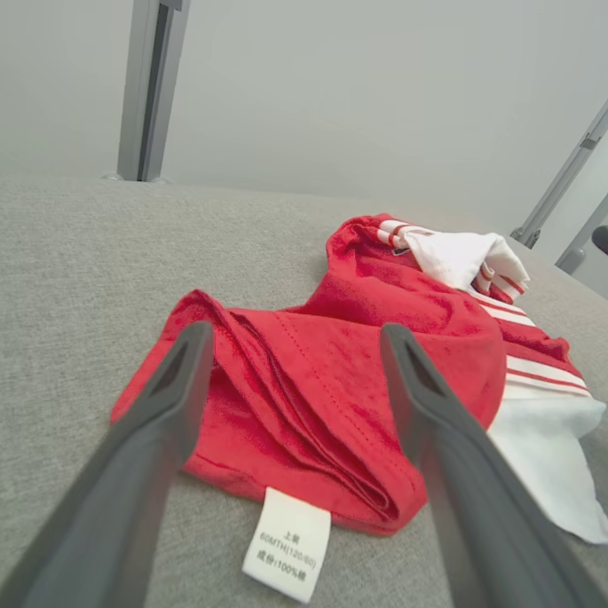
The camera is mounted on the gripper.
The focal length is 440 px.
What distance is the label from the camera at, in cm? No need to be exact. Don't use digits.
fifteen centimetres
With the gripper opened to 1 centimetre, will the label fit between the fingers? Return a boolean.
false
